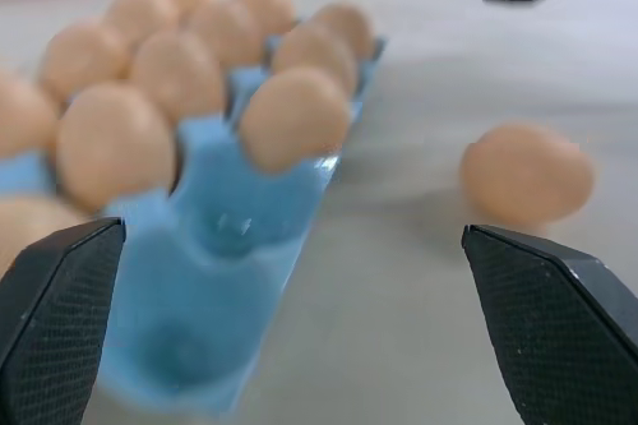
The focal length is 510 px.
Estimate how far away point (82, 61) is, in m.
0.193
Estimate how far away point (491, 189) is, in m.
0.192
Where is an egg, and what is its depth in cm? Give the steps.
Location: (522, 172)
Endpoints: (459, 174), (593, 174)
Span in pixels = 593 - 459 = 134 px
Physical span: about 4.9 cm
Depth = focal length * physical span / span in pixels = 510 * 4.9 / 134 = 18.6 cm
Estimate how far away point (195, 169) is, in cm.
16.6
